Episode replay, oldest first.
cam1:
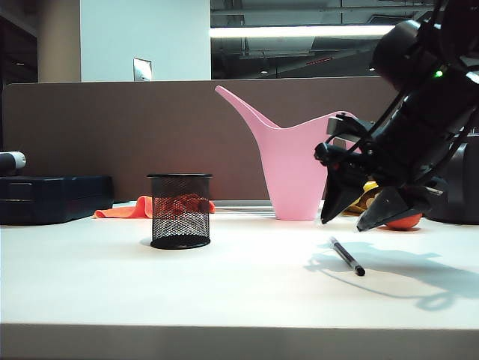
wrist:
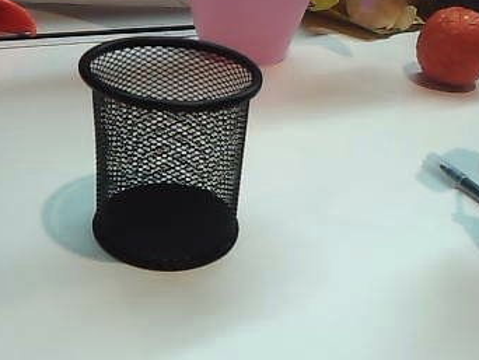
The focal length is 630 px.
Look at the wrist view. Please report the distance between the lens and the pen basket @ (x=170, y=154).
About 30.9 centimetres.

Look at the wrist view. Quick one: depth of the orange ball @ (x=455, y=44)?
About 57.4 centimetres.

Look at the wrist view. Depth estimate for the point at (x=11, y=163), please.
About 41.5 centimetres.

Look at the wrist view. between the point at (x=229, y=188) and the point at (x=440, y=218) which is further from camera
The point at (x=440, y=218).

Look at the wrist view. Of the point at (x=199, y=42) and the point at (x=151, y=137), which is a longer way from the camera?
The point at (x=199, y=42).

